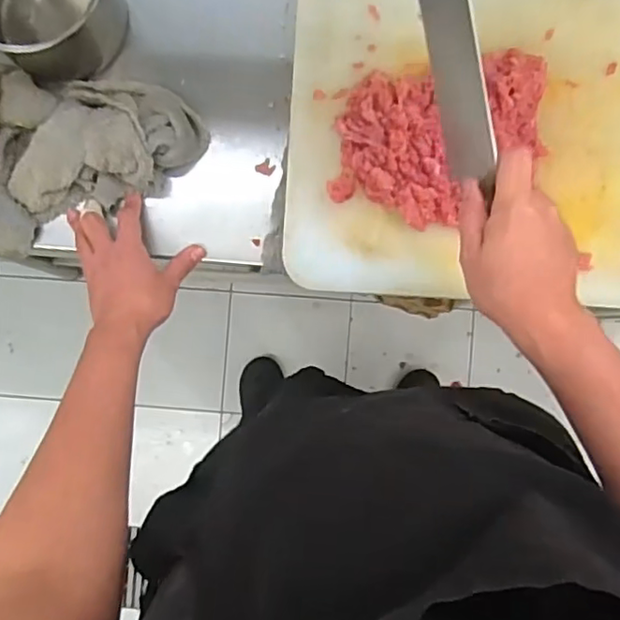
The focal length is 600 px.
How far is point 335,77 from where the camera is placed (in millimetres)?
620

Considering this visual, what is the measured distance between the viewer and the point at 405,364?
145.3 centimetres

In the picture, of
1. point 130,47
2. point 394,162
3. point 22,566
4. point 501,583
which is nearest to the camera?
point 501,583

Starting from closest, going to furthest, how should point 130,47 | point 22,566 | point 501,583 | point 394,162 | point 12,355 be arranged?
point 501,583 < point 22,566 < point 394,162 < point 130,47 < point 12,355

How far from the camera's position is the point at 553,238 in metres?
0.45

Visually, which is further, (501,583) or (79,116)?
(79,116)

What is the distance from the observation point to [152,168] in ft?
2.01

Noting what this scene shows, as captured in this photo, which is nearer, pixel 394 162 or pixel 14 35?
pixel 394 162

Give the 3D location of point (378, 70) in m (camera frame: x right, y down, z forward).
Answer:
(0.067, -0.235, 0.615)

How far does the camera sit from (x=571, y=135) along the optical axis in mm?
625

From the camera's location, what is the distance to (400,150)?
59.8cm

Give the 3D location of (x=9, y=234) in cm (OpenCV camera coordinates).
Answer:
(-32.3, -7.9, 64.0)

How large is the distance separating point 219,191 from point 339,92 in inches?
6.29

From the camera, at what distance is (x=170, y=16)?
663 mm

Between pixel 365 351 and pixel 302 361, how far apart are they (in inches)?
6.12

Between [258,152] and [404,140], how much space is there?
15.5cm

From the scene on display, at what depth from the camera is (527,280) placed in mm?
440

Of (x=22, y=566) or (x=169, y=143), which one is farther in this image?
(x=169, y=143)

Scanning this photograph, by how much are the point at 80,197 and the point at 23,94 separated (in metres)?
0.12

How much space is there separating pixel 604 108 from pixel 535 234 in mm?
264

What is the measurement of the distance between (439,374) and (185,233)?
0.93m

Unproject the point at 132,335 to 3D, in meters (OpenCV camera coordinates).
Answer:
(-0.157, 0.024, 0.524)

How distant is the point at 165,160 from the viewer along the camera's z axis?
62.1 centimetres
